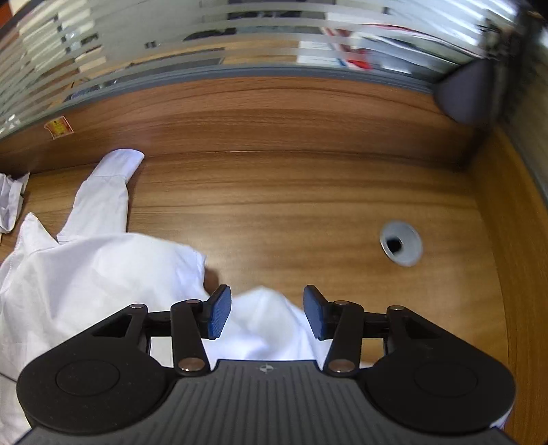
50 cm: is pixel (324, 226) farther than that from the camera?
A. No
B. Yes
A. No
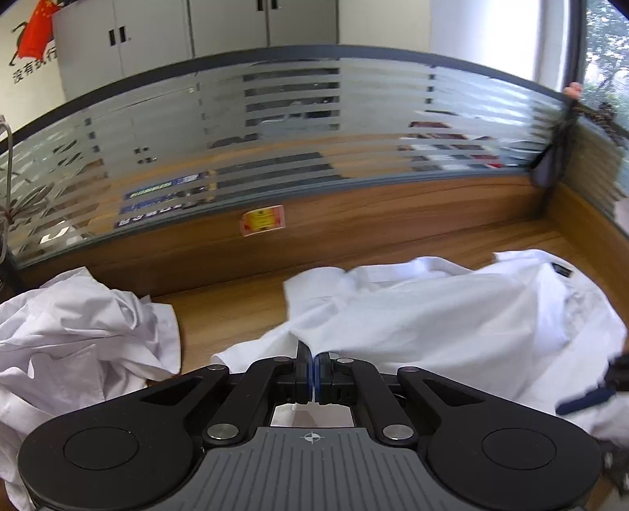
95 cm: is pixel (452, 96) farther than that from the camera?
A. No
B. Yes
A. No
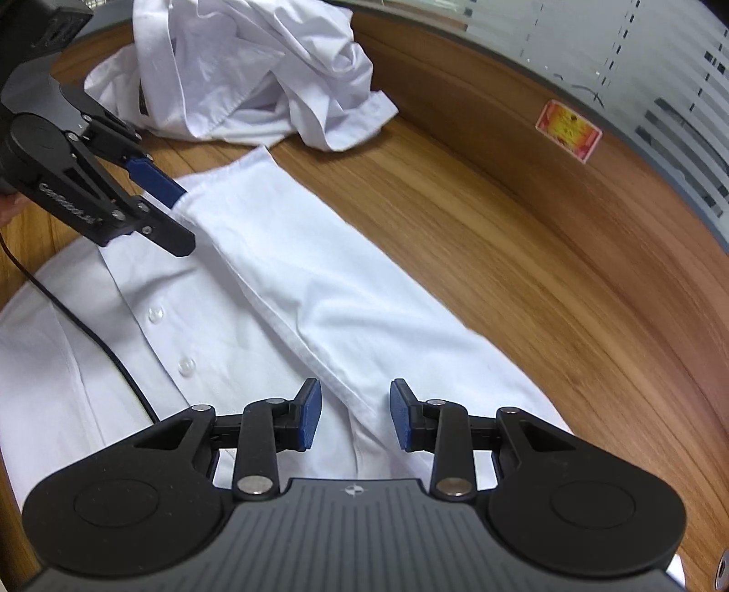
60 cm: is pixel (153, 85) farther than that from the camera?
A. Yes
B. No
B. No
